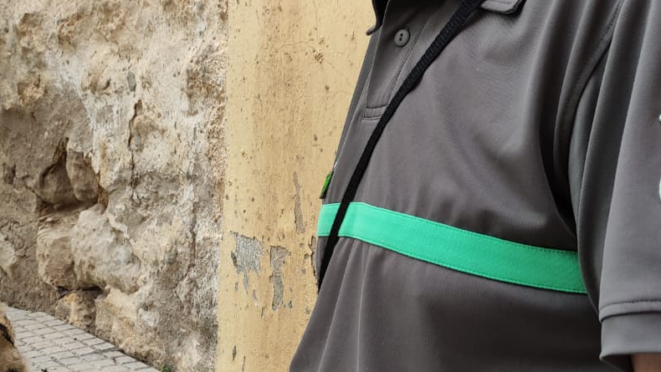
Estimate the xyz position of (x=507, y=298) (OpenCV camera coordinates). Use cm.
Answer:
(17, 11, 90)

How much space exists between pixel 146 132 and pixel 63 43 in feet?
2.26

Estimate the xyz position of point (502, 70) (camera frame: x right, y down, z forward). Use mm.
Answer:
(170, -114, 928)

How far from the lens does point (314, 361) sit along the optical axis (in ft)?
3.94

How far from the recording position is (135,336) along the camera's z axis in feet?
10.8

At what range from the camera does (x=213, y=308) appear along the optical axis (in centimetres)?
293

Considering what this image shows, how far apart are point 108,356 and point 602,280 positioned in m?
2.79

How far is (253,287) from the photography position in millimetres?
2732

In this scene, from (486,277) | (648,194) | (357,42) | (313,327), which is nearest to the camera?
(648,194)

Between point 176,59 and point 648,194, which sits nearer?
point 648,194

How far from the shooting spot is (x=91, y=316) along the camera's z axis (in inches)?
141

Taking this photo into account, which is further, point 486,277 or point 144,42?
point 144,42

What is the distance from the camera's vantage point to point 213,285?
9.62ft

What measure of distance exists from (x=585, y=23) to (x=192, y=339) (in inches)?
94.1

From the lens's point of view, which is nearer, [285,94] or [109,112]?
[285,94]

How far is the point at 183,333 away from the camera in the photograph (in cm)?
306

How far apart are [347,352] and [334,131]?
1.37m

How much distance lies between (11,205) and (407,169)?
10.8 ft

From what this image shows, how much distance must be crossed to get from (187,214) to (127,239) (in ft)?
1.33

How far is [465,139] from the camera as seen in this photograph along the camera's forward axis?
945 mm

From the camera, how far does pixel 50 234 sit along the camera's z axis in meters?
3.73

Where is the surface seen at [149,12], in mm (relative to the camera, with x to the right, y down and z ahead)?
(-615, -584, 3170)

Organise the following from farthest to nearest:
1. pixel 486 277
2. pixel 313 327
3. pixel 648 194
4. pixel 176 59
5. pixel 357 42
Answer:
pixel 176 59 > pixel 357 42 > pixel 313 327 > pixel 486 277 > pixel 648 194
